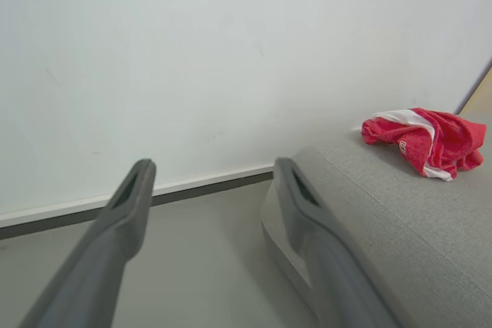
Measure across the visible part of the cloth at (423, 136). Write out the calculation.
Actual span ≈ 11.0 cm
Endpoints: (416, 170), (429, 110)
Span in pixels = sqrt((429 - 416)^2 + (170 - 110)^2) = 61 px
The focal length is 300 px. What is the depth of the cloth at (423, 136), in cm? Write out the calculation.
Depth = focal length * actual span / span in pixels = 300 * 11.0 / 61 = 54.1 cm
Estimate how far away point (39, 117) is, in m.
0.534
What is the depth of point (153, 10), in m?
0.522
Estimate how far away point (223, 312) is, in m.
0.609
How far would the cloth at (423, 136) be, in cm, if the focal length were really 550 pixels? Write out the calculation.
Depth = focal length * actual span / span in pixels = 550 * 11.0 / 61 = 99.2 cm
